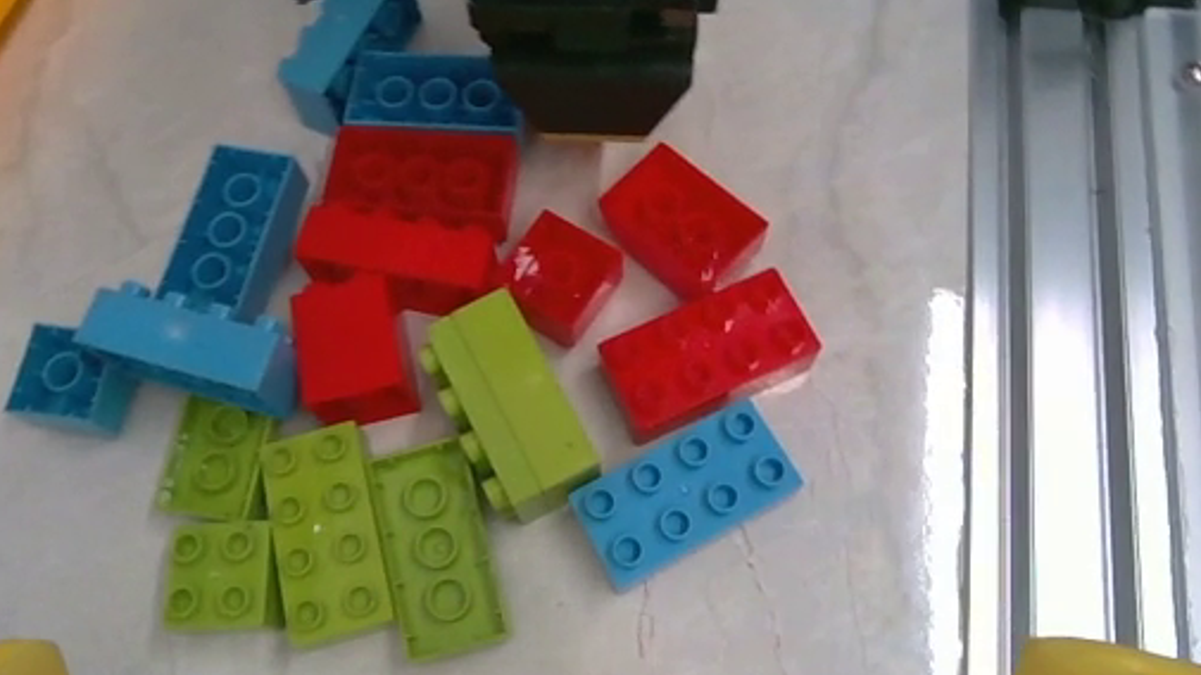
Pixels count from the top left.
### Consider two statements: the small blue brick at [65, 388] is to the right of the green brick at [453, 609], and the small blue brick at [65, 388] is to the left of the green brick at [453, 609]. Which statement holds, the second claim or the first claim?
the second claim

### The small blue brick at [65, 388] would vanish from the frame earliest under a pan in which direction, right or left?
right

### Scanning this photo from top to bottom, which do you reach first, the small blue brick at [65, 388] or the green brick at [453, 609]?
the small blue brick

